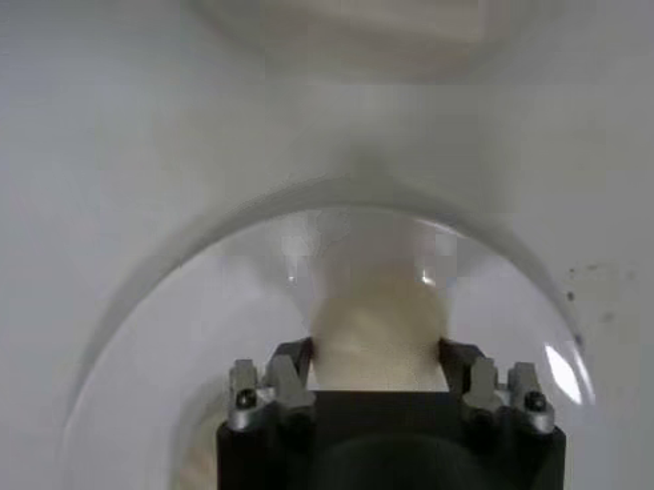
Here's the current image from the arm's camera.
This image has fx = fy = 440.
The depth at the spot at (229, 88) is 28.6 cm.
The distance from the camera to the spot at (67, 274) is 27.1 cm.
The estimated depth of the spot at (453, 108) from the camera is 30.1 cm.
The spot at (445, 209) has a depth from the camera of 29.6 cm.
